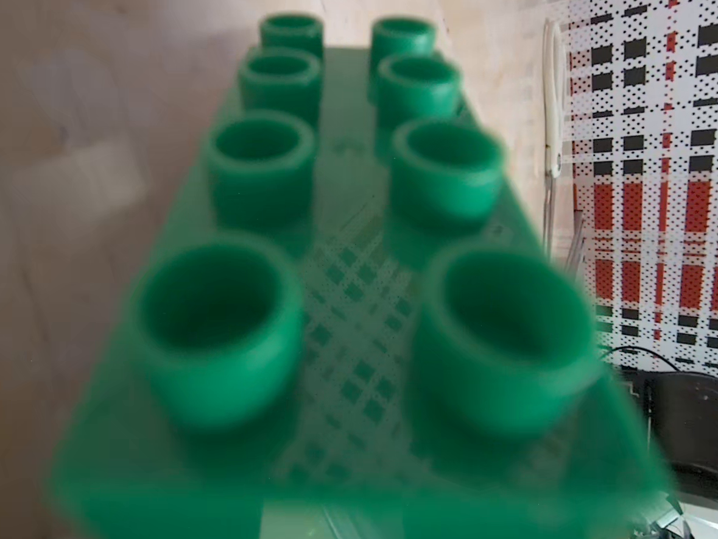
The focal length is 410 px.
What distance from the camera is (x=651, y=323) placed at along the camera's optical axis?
678mm

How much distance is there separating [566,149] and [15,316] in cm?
54.9

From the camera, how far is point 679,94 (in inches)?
20.00

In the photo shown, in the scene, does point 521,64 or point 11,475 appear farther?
point 521,64

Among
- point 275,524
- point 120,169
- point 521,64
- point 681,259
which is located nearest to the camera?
point 275,524

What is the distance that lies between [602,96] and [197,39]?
606 mm

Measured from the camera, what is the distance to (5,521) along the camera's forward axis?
60mm

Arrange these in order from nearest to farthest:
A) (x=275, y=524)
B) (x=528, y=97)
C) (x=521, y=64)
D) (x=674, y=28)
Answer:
1. (x=275, y=524)
2. (x=521, y=64)
3. (x=528, y=97)
4. (x=674, y=28)

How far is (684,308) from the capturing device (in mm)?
644

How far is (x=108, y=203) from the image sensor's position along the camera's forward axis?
6.7cm

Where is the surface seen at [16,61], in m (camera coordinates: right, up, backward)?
(-0.049, 0.028, -0.053)

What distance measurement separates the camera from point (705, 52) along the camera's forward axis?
1.570 feet

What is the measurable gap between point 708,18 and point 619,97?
106mm

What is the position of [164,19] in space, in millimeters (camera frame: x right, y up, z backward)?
(-36, 44, -71)

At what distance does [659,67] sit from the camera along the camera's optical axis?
50.3 cm

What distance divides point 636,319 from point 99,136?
2.586ft

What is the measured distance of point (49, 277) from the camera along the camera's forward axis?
0.199 ft

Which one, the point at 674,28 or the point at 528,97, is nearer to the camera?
the point at 528,97

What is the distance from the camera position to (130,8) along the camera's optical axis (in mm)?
65

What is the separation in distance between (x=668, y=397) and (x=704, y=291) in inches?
15.10

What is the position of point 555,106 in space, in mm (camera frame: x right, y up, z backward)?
(176, 140, -376)
